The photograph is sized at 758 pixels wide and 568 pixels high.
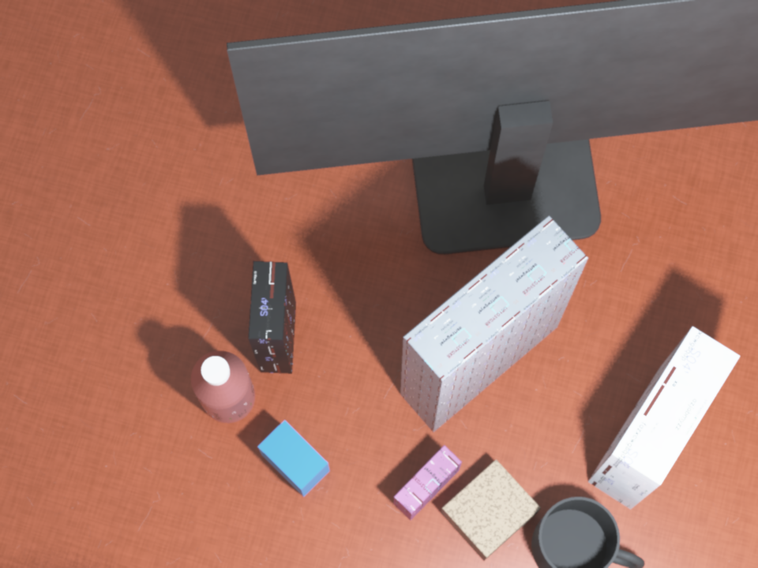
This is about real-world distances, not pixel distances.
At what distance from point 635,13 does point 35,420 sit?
867 mm

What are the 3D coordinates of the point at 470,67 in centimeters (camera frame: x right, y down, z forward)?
(9.1, -21.6, 163.1)

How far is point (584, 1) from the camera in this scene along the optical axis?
207.6 centimetres

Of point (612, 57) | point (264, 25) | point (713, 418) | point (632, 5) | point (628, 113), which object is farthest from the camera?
point (264, 25)

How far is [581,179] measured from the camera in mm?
2005

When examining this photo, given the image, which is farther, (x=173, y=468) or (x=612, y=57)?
(x=173, y=468)

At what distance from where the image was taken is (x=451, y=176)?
79.00 inches

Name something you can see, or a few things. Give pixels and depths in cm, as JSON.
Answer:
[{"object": "block", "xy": [294, 458], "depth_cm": 186.4}]

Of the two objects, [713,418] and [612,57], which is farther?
[713,418]

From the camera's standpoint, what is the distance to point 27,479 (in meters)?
1.92

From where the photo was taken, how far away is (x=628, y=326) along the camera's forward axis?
1968mm

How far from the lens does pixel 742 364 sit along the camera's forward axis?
1.96m

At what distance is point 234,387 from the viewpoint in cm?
182.6

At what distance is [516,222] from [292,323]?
0.995ft

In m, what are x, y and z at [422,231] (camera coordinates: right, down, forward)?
(0.052, -0.064, 1.990)

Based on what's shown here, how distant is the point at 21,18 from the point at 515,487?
856mm

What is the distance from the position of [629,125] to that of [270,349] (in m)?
0.48

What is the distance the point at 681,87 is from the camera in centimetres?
175.7
